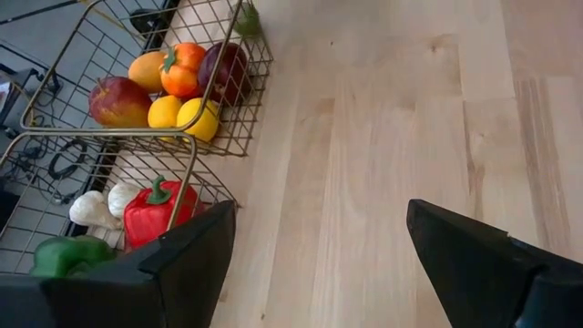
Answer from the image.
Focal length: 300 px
Prompt: For the red pepper near (148, 210) to be kept by the crop, which half of the frame should be trimmed off, right or left?
Response: right

Prompt: Suppose the image is a map with north at the bottom. Is the red pepper near (148, 210) north of the lemon near (203, 130)?
Response: yes

